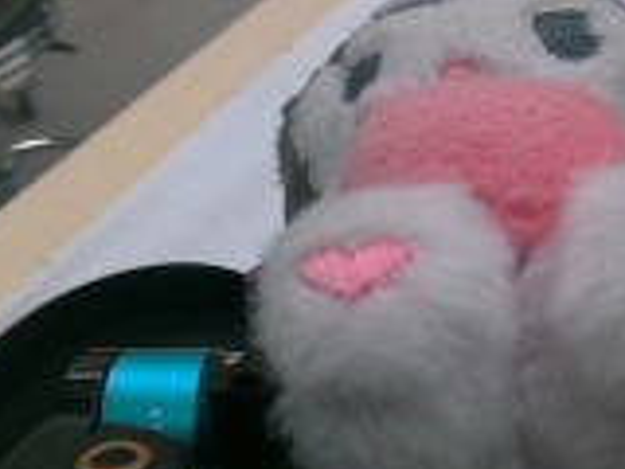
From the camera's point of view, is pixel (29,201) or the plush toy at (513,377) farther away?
pixel (29,201)
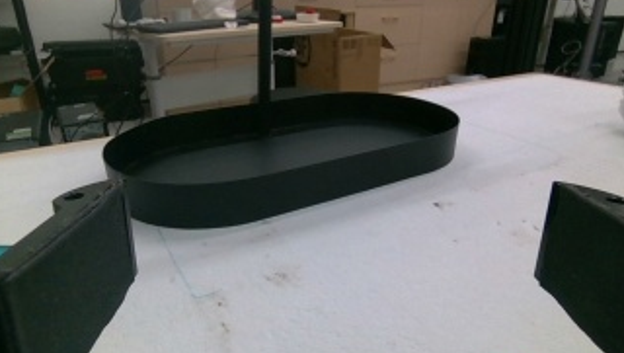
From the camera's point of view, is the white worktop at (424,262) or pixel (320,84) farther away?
pixel (320,84)
